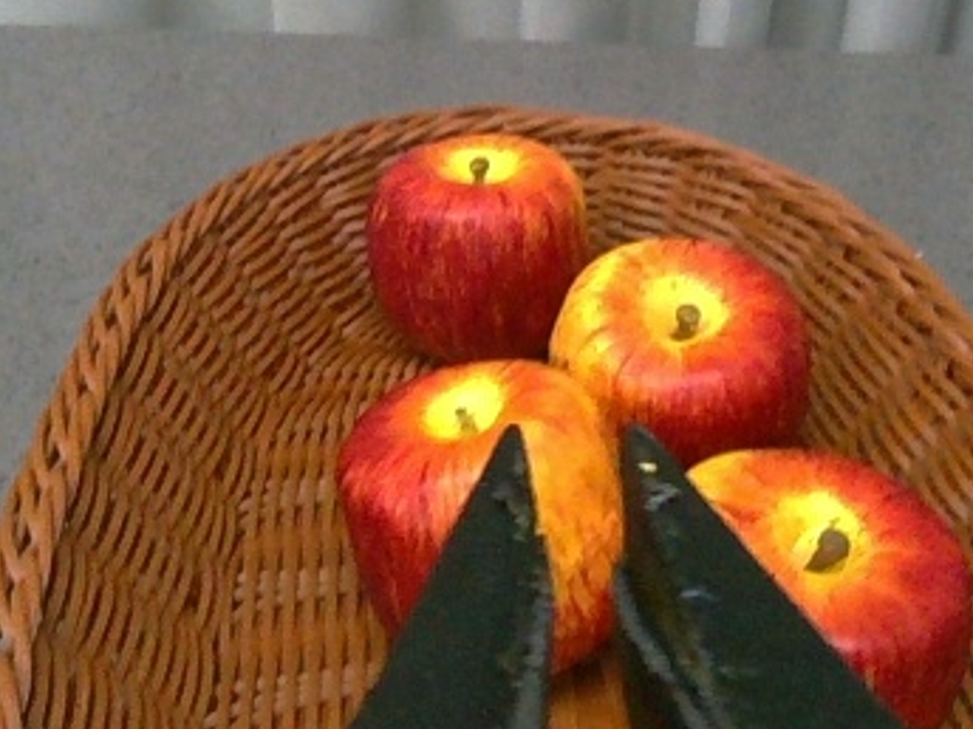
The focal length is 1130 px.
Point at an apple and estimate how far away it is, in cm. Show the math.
Pixel: (479, 216)
Endpoints: (369, 251), (587, 242)
Size in the image = sqrt((587 - 369)^2 + (251 - 242)^2) = 218 px
Actual size: about 6.6 cm
Depth = focal length * actual size / size in the image = 1130 * 6.6 / 218 = 34.2 cm
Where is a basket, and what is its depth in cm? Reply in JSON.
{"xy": [171, 651], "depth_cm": 26.4}
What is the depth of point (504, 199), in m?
0.331
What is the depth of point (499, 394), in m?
0.264
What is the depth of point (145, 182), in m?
0.498
